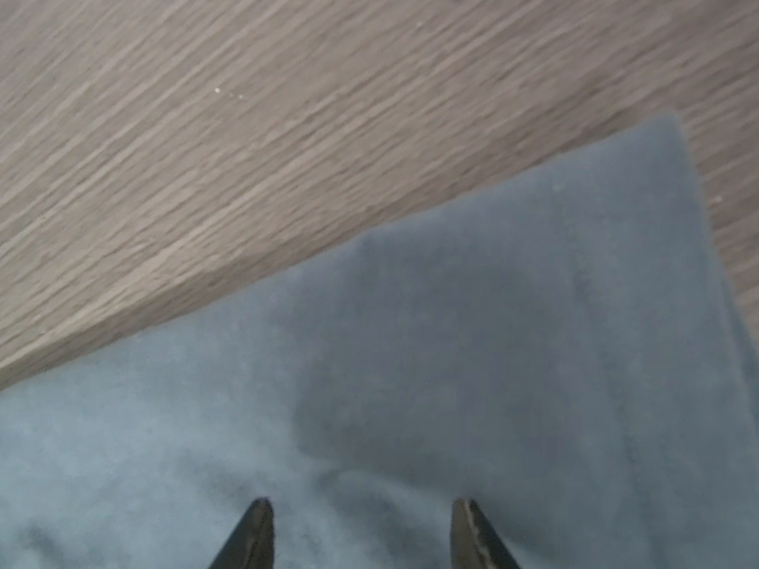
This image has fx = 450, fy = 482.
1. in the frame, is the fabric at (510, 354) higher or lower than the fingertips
Higher.
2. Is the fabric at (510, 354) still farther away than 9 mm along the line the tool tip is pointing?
Yes.
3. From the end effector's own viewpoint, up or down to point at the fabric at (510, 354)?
up
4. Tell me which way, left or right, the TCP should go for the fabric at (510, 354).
right
